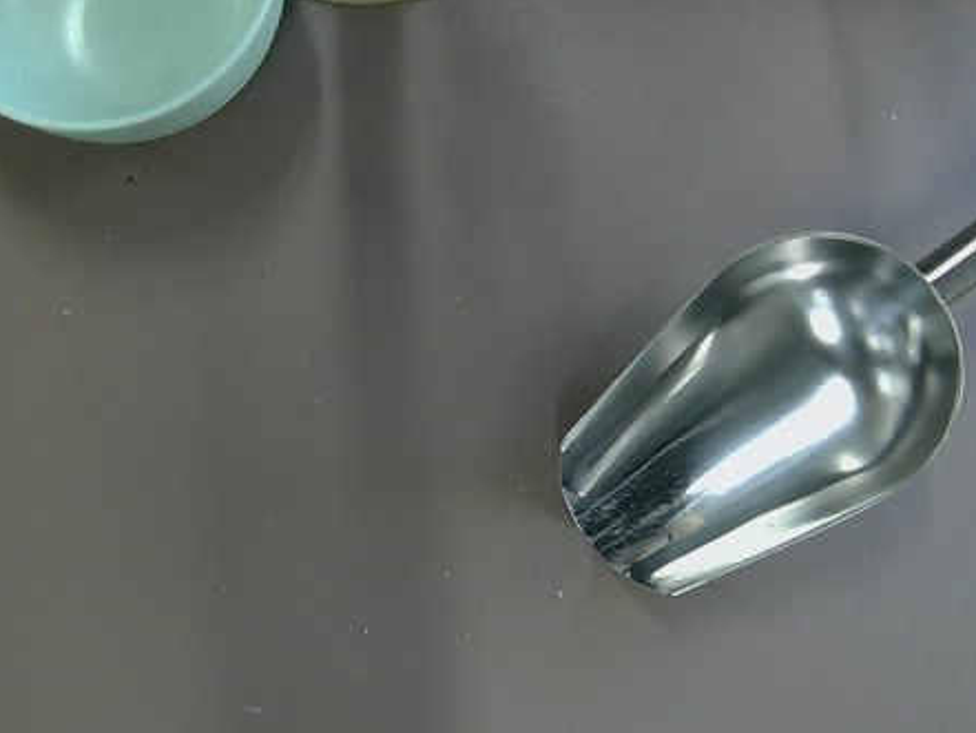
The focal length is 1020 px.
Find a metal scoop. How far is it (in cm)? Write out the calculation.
Position in the image: (800, 388)
Opposite edges: (795, 238), (952, 409)
Size in the image = √((952 - 795)² + (409 - 238)²) = 232 px
Physical size ≈ 8.0 cm
Depth = focal length · physical size / size in the image = 1020 · 8.0 / 232 = 35.2 cm
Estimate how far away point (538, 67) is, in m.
0.40
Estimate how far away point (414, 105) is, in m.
0.41
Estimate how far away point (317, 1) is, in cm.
41.0
